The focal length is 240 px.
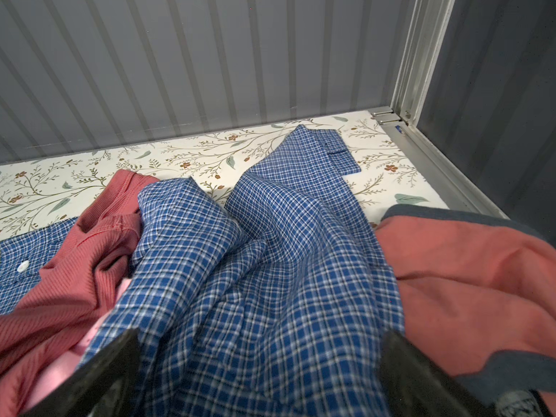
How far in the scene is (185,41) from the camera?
36.4 centimetres

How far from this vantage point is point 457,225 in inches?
7.40

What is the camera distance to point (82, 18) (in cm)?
32.9

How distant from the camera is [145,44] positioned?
360mm

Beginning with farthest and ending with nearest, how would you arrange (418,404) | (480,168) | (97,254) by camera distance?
(480,168), (97,254), (418,404)

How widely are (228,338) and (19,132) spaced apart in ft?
1.944

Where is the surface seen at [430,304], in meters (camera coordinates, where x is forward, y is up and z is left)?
(0.132, -0.046, -0.078)

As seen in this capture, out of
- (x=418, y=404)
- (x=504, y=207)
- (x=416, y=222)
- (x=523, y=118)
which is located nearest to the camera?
(x=418, y=404)

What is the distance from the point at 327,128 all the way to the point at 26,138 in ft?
1.862

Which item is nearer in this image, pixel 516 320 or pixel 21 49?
pixel 516 320

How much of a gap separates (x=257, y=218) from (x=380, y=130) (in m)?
0.247

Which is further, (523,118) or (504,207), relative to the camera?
(504,207)

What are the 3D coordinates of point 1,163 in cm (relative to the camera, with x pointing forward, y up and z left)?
(45.2, 8.5, 56.6)

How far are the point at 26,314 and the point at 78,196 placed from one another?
11.08 inches

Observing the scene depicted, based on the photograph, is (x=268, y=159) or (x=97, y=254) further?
(x=268, y=159)

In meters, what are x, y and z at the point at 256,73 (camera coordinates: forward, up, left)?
(0.407, 0.214, 0.038)

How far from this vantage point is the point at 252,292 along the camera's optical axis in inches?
5.78

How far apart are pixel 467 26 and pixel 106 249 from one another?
0.465 meters

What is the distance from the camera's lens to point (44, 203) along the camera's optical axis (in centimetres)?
32.4

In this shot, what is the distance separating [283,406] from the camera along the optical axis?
3.55 inches

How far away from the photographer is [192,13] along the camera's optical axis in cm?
34.2

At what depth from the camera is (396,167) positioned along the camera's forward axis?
31.4 cm

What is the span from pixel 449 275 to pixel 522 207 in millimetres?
200
